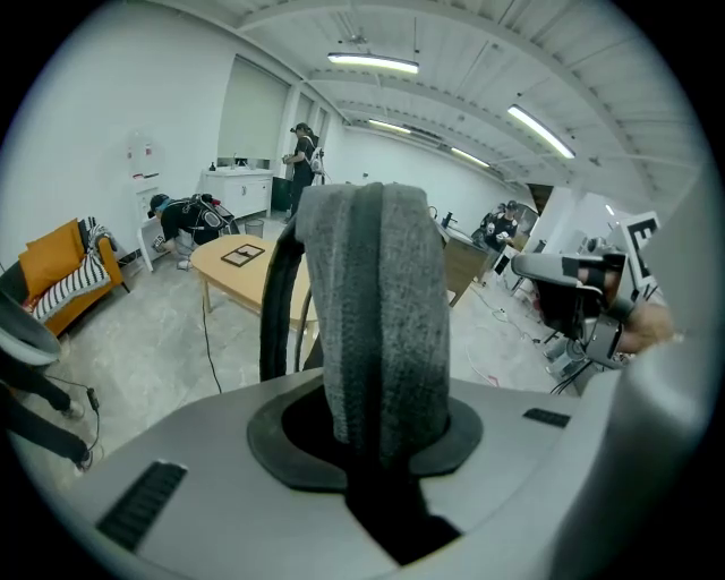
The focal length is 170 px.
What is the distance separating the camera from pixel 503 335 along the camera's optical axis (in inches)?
63.61

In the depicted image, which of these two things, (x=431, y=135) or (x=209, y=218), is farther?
(x=431, y=135)

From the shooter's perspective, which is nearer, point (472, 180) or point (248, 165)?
point (248, 165)

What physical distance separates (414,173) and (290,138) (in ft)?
12.636

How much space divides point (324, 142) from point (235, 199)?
3520 millimetres

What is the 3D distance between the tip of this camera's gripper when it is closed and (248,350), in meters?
1.046

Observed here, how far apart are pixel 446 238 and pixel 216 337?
195.6 cm

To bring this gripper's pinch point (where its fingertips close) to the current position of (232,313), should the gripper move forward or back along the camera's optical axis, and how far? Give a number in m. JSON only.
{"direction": "forward", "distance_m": 0.902}

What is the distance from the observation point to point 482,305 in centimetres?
205.5

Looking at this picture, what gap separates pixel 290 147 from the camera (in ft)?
9.387

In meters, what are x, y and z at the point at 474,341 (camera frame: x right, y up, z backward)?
(1.083, -0.523, -1.424)

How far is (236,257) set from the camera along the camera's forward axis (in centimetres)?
79.8

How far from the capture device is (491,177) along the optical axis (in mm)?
4072

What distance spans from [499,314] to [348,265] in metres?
2.746

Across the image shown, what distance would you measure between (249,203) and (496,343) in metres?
3.469

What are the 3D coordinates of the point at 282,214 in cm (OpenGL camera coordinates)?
(-134.6, 124.8, -265.0)

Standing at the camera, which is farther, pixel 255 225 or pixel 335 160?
pixel 335 160

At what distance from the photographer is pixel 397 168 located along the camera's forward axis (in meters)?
4.791

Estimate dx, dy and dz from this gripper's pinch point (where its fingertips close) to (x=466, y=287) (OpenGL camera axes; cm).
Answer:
(109.1, 5.4, -151.3)

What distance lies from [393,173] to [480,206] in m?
3.088

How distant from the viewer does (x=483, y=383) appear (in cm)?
106.1

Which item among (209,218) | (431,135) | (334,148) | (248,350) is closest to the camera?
(248,350)

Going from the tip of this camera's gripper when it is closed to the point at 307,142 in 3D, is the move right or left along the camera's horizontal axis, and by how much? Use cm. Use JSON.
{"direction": "left", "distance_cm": 73.3}

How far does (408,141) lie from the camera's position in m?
4.115

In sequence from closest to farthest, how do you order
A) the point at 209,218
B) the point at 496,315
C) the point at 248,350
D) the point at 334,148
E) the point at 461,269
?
the point at 248,350
the point at 209,218
the point at 461,269
the point at 496,315
the point at 334,148

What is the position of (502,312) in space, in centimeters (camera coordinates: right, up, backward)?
(204.8, -36.2, -205.0)

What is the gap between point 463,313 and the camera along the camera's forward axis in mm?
1773
